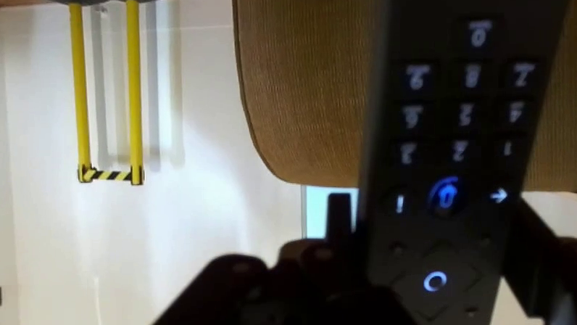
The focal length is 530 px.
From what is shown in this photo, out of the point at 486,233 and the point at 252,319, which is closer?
the point at 252,319

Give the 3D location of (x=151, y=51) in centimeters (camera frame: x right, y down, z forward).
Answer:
(-70.7, -58.0, 282.7)

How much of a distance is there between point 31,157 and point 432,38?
3495 millimetres

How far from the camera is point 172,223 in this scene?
282.2cm

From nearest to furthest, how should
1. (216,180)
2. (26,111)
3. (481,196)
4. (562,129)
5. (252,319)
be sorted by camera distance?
1. (252,319)
2. (481,196)
3. (562,129)
4. (216,180)
5. (26,111)

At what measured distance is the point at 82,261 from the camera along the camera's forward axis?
312.6 cm

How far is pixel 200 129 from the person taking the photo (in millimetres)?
2707

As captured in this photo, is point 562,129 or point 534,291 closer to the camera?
point 534,291

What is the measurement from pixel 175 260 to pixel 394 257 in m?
2.798

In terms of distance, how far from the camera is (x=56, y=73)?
3127 mm

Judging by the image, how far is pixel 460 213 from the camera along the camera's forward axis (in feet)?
0.457

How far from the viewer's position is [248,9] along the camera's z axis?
59.7 cm

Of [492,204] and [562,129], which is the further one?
[562,129]

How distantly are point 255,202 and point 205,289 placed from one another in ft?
8.140

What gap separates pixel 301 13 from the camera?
1.858 ft

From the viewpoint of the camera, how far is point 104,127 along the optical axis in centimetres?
300.2

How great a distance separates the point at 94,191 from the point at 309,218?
4.312 feet

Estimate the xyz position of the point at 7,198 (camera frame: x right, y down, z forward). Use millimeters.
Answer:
(-1698, 219, 3349)

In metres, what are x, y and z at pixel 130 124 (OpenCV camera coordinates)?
(-0.829, -0.201, 2.876)

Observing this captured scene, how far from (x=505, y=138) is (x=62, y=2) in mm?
2992

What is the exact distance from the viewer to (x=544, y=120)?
520mm

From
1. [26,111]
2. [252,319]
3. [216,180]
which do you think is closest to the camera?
[252,319]

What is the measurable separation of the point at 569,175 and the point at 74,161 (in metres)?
2.975
